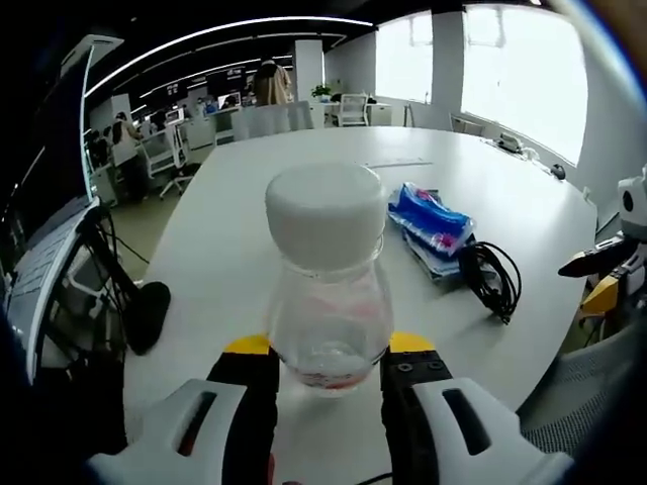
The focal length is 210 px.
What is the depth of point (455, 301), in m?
0.214
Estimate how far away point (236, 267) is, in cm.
26.5
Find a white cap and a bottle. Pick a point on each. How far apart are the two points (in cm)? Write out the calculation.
White cap: at (327, 207), depth ≈ 4.7 cm
Bottle: at (329, 313), depth ≈ 6.5 cm
Offset across the image ≈ 3.0 cm
Depth offset = 6.5 - 4.7 = 1.8 cm
Total distance = sqrt(offset across the image^2 + depth offset^2) = sqrt(3.0^2 + 1.8^2) = 3.5 cm
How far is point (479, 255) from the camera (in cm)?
24.0
